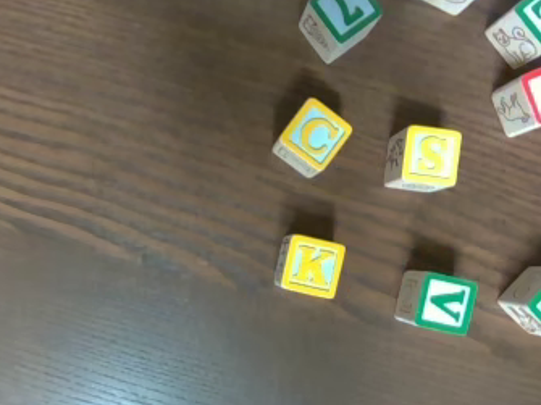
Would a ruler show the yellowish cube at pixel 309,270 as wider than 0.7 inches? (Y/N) Y.
